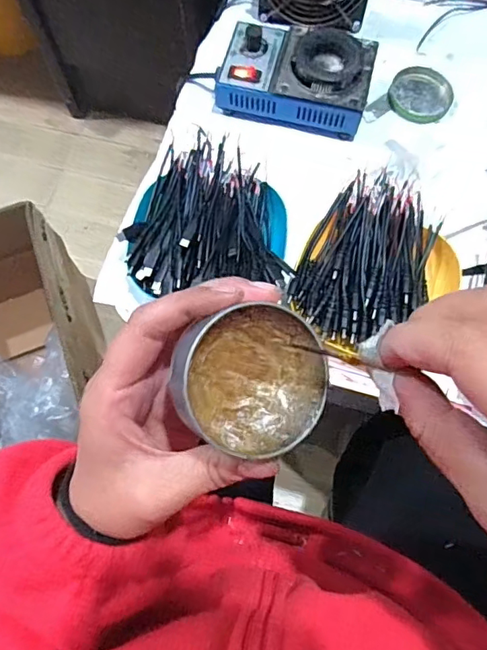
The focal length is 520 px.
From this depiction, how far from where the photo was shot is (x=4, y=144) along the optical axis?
113.6 centimetres

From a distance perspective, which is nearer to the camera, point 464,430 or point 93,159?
point 464,430

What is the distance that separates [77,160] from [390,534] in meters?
0.999

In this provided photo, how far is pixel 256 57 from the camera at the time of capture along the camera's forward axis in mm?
522

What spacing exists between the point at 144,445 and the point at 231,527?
0.254 m

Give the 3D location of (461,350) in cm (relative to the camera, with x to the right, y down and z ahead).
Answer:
(6.4, 0.7, 15.0)

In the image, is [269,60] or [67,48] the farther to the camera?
[67,48]

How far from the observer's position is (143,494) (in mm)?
232

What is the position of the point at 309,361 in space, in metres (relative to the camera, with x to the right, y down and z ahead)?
(0.029, 0.016, 0.226)

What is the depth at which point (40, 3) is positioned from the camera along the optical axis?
948 millimetres

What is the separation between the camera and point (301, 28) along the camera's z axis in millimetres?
531

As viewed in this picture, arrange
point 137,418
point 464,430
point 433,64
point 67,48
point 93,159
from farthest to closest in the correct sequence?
point 93,159
point 67,48
point 433,64
point 137,418
point 464,430

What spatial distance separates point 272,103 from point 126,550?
431 mm

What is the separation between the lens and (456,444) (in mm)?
172

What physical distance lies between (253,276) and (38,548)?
0.876ft

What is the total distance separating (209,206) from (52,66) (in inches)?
33.35

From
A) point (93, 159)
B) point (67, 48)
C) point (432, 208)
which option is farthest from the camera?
point (93, 159)

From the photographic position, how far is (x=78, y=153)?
45.23 inches

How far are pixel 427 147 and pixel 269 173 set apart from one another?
0.170 meters

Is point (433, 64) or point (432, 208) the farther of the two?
point (433, 64)

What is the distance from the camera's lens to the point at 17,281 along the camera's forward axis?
937 millimetres

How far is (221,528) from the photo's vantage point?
447 millimetres

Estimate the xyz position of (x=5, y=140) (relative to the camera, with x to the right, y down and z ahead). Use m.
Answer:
(-0.527, -0.408, 1.140)
